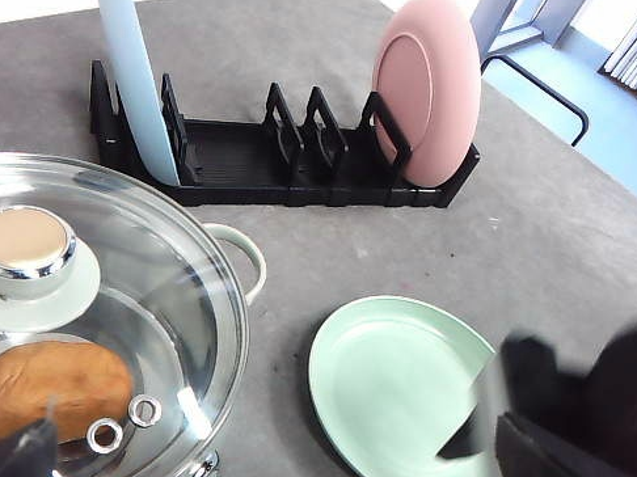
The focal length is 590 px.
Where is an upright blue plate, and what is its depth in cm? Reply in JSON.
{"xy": [130, 66], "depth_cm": 45.0}
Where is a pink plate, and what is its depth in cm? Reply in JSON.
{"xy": [431, 85], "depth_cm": 58.0}
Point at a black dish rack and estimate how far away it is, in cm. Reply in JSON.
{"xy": [268, 173], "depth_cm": 66.2}
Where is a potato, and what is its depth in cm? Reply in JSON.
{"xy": [46, 389], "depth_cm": 34.1}
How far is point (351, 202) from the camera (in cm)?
67.4
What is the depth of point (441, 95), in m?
0.573
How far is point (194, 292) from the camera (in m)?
0.397
